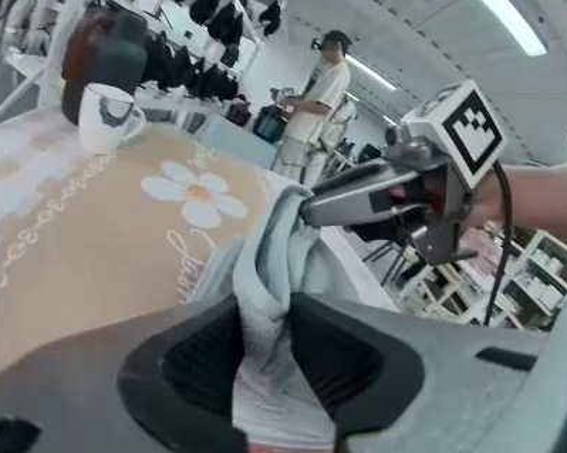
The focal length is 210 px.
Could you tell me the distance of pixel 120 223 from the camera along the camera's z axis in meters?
0.200

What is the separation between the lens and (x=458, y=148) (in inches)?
5.26

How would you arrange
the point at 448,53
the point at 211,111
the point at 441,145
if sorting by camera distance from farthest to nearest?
the point at 448,53 > the point at 211,111 > the point at 441,145

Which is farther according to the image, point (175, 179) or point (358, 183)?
point (175, 179)

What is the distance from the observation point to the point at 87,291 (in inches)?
5.25

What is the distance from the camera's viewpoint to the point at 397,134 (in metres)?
0.188

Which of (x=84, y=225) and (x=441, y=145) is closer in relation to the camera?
(x=441, y=145)

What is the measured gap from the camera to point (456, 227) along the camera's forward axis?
7.20 inches

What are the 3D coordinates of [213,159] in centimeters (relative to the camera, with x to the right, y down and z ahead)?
(-17.0, -16.0, 48.4)

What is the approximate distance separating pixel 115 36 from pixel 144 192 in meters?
0.273

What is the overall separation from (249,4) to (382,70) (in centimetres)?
332.2

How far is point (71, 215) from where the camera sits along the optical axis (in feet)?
0.539

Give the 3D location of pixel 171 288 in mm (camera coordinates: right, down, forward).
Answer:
(-103, 61, 185)

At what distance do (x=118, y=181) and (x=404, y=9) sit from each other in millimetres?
3367

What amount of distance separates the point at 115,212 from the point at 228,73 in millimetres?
1864

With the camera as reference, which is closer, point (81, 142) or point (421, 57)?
point (81, 142)

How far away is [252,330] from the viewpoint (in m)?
0.106

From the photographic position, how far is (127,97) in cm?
24.4

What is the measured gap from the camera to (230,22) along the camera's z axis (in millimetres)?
951

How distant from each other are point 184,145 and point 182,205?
246 mm

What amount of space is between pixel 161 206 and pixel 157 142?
0.736 feet

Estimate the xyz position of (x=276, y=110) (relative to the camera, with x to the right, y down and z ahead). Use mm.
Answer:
(-49, -947, 1574)

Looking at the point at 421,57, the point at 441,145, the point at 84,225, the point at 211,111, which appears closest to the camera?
the point at 441,145
